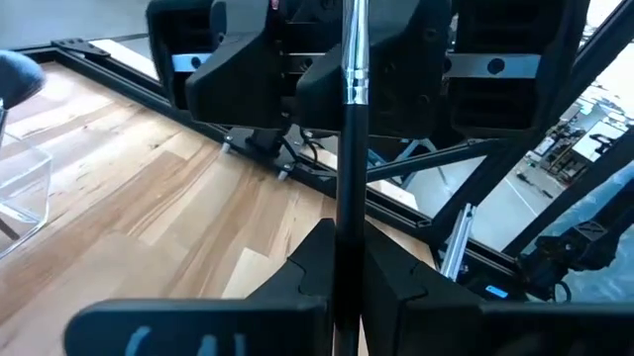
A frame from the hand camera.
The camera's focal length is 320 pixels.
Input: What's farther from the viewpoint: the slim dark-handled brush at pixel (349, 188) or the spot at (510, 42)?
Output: The spot at (510, 42)
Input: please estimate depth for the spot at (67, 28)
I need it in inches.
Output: 95.1 in
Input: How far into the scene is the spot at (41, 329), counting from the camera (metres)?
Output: 0.236 m
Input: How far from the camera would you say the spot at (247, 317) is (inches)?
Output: 1.4 in
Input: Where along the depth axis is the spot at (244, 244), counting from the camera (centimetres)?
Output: 39.6 cm
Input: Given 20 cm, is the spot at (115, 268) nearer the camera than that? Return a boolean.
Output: False
